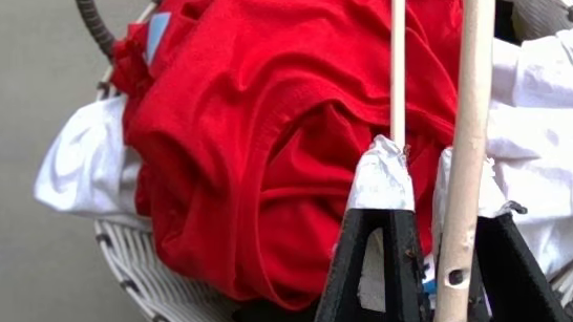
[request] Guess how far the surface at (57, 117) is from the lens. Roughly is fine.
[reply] About 37 inches.
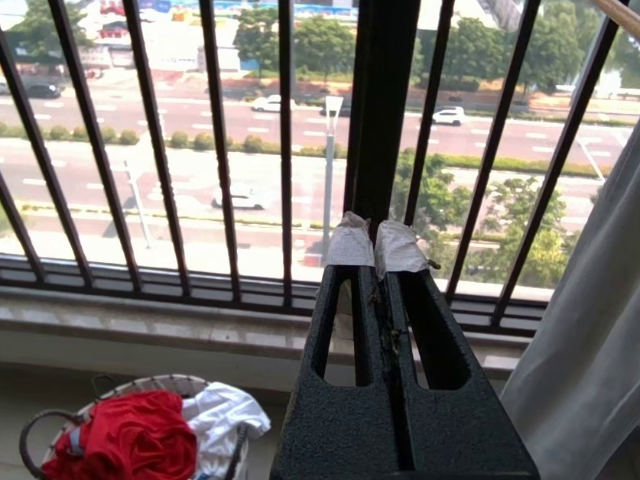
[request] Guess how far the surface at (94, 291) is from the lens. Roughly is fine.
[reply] About 49 inches.
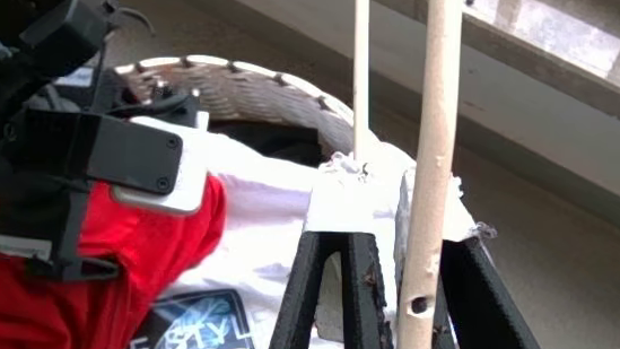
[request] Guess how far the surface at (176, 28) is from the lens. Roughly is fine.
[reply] About 38 inches.
